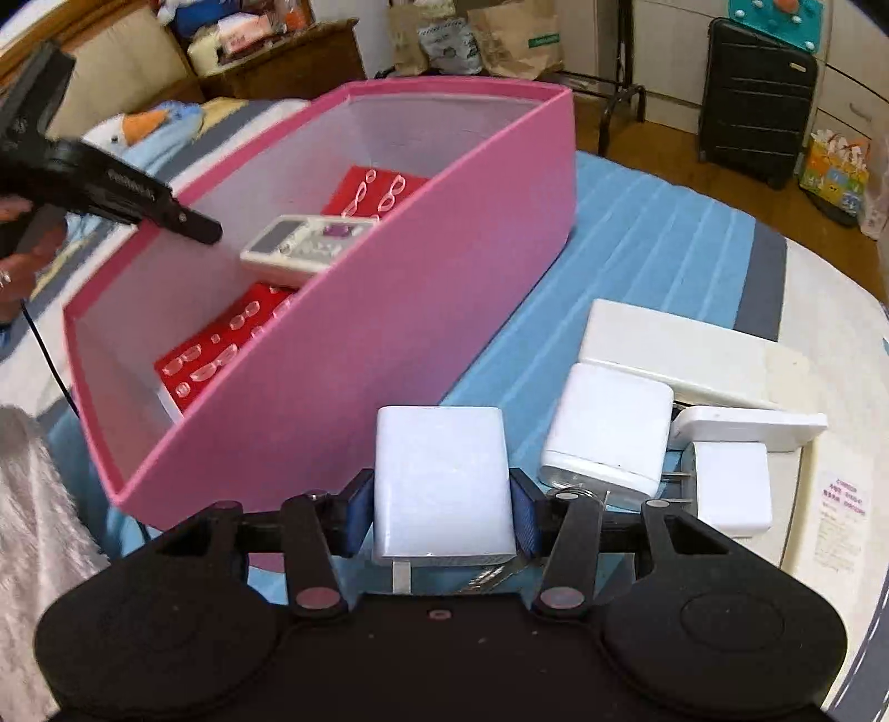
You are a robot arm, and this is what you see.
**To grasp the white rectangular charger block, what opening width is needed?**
Maybe 4.1 cm.

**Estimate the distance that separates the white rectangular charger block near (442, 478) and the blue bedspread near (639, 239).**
Roughly 23.9 cm.

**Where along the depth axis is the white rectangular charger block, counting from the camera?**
About 12.2 cm.

